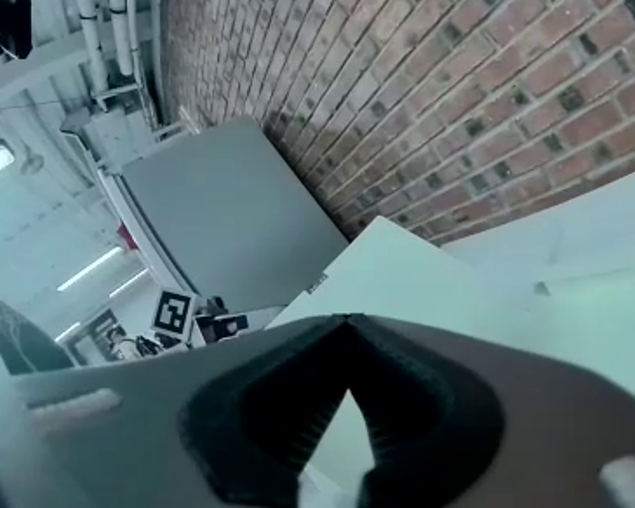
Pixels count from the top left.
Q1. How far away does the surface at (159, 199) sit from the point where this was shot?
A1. 711 mm

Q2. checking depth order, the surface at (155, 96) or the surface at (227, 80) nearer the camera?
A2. the surface at (227, 80)

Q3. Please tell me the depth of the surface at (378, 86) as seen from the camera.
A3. 523 mm

